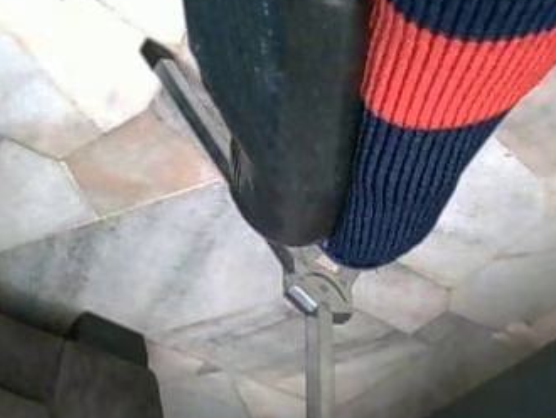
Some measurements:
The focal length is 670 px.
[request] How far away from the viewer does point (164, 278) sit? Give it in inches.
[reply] 40.7 in
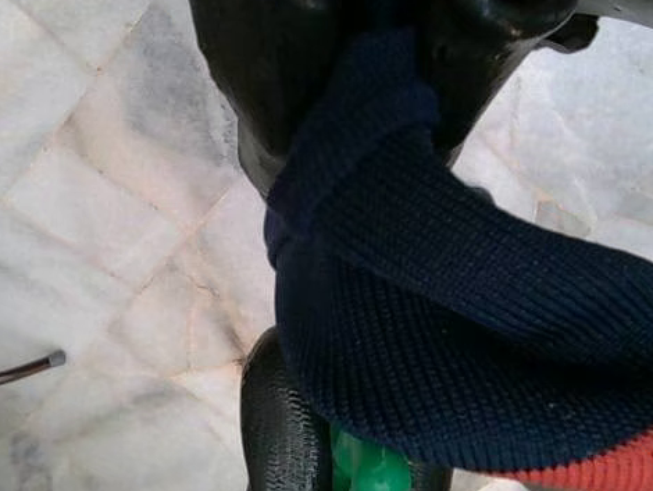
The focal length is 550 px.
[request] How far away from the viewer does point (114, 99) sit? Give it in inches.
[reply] 29.6 in
